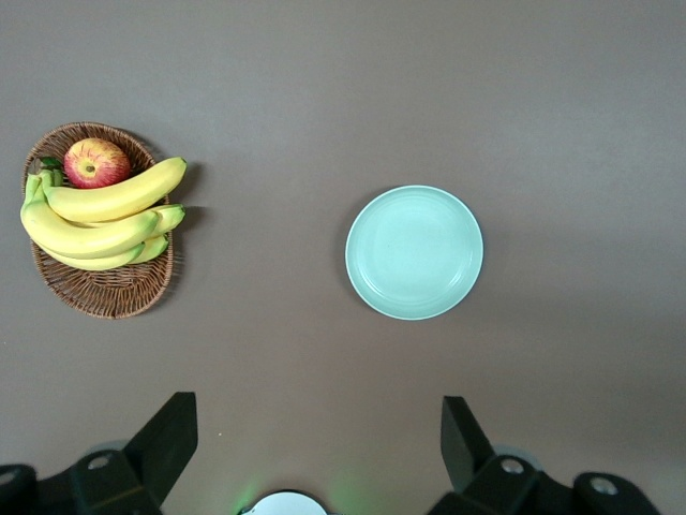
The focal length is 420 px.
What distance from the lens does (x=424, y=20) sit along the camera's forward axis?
1.811ft

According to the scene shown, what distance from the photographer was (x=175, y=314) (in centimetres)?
64.8

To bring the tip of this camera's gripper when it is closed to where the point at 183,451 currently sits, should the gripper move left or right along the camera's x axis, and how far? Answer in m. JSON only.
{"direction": "left", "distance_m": 0.045}

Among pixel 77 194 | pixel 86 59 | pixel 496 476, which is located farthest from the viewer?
pixel 86 59

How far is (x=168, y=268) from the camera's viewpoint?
0.601 m

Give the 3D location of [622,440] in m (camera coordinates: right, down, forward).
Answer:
(0.463, 0.299, 0.691)

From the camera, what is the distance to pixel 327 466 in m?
0.707

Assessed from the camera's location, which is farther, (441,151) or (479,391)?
(479,391)

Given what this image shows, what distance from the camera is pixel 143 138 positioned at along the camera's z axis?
1.926 ft

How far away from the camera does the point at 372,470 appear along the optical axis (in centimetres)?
70.8

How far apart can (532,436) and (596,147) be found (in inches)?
18.45

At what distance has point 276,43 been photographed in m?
0.558

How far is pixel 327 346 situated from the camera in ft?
2.158

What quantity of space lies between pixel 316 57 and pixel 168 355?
1.651 ft

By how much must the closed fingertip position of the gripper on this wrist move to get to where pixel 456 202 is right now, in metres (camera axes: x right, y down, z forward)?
(0.164, -0.146, 0.418)

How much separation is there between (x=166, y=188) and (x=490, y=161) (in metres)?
0.449

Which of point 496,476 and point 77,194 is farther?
point 77,194

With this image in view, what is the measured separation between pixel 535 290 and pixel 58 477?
0.642 meters

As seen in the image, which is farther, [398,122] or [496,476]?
[398,122]

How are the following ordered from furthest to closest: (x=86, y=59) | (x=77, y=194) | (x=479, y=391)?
(x=479, y=391) > (x=86, y=59) > (x=77, y=194)

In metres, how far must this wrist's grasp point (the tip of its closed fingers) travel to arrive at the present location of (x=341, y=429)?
0.569

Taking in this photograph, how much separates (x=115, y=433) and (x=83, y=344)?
0.540 ft

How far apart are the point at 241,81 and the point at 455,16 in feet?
0.986

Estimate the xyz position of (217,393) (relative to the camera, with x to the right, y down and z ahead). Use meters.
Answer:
(-0.212, 0.214, 0.678)

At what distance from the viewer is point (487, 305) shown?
2.104ft

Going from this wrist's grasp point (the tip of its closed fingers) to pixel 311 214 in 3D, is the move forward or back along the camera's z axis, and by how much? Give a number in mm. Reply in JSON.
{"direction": "forward", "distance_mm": 447}

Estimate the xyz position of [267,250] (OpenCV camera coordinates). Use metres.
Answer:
(-0.118, -0.017, 0.624)
